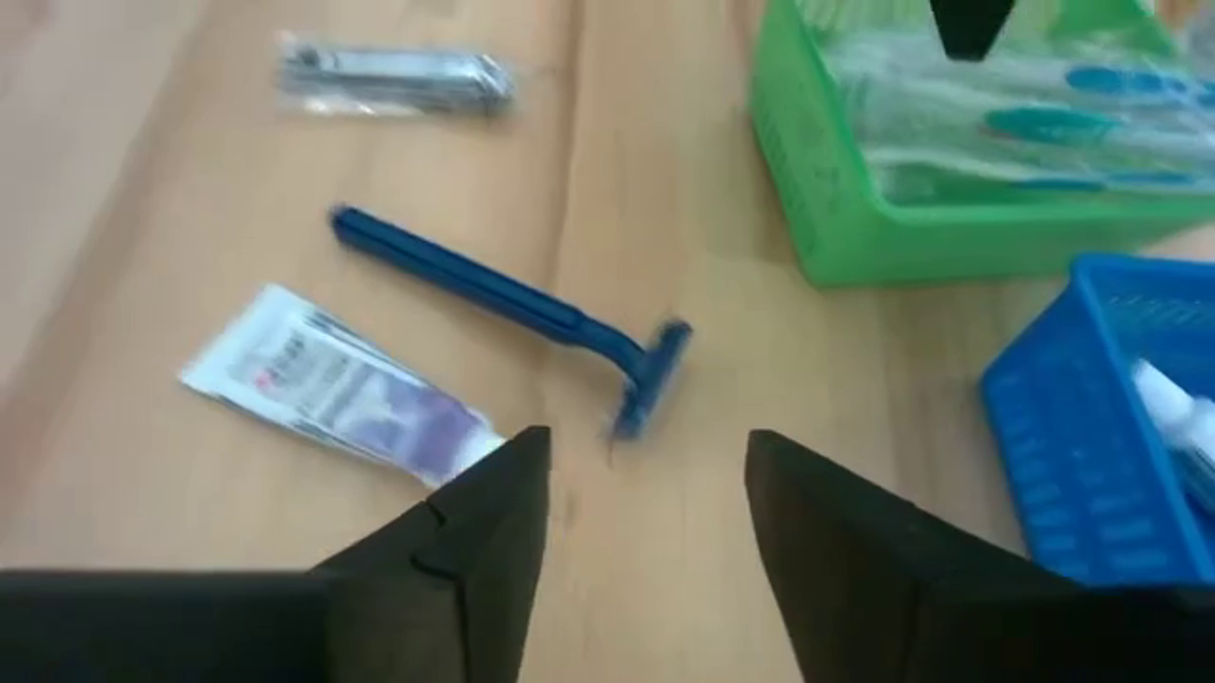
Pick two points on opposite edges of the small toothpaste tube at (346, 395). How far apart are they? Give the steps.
True span ≈ 2.9 cm
Edge pixels: (326, 443), (369, 342)
Span in the image = √((369 - 326)² + (443 - 342)²) = 110 px
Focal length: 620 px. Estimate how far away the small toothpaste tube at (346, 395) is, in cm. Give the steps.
Depth = focal length × true span / span in the image = 620 × 2.9 / 110 = 16.3 cm
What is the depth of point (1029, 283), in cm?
23.4
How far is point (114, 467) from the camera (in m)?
0.153
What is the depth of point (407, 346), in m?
0.180
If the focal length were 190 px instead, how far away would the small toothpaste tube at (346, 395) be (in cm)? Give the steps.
Depth = focal length × true span / span in the image = 190 × 2.9 / 110 = 5.0 cm
